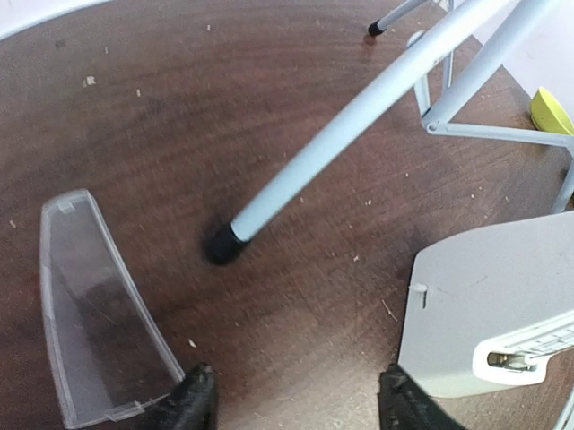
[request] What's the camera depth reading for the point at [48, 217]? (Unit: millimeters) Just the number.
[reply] 157
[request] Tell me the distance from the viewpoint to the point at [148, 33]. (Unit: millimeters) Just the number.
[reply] 248
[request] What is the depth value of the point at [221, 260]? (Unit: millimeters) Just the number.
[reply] 170
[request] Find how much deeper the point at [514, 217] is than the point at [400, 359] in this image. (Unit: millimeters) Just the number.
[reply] 102
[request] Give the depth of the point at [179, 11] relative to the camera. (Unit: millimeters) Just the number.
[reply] 275
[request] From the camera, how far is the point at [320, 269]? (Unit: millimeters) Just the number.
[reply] 196
